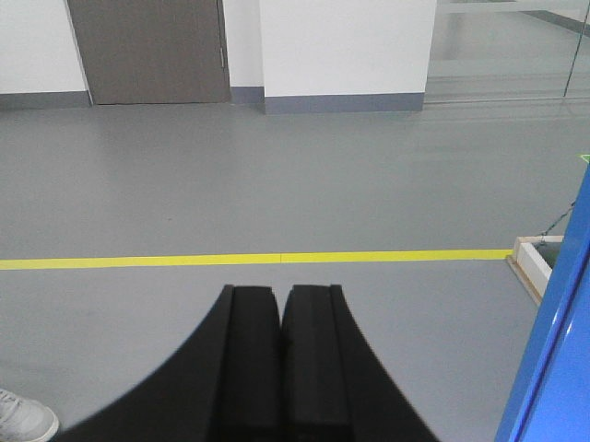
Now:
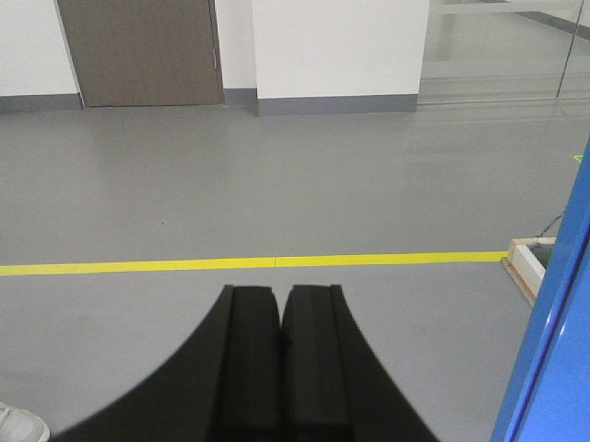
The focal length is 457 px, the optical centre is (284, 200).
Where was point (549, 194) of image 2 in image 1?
[556, 193]
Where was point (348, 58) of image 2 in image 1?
[354, 57]
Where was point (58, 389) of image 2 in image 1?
[67, 380]
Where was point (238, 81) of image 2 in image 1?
[245, 80]
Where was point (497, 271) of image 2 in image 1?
[502, 268]
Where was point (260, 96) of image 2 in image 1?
[267, 94]
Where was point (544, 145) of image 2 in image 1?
[551, 144]
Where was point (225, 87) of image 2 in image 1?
[232, 85]
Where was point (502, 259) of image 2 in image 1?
[507, 257]
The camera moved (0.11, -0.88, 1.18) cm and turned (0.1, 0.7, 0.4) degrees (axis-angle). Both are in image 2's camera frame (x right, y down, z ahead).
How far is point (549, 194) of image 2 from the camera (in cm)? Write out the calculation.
In image 1: (556, 193)
Lens distortion: small
Corrected for the turn = (556, 193) rotated by (-0.1, -0.7, -0.4) degrees = (548, 192)
Parallax in y = 192 - 194 = -2 px, too small to triangulate
Estimated depth ≈ 189.0 cm
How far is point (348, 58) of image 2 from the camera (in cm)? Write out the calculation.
In image 1: (354, 57)
Lens distortion: small
Corrected for the turn = (354, 57) rotated by (-0.1, -0.7, -0.4) degrees = (347, 58)
Parallax in x = 347 - 348 = -1 px, too small to triangulate
Estimated depth ≈ 262.6 cm
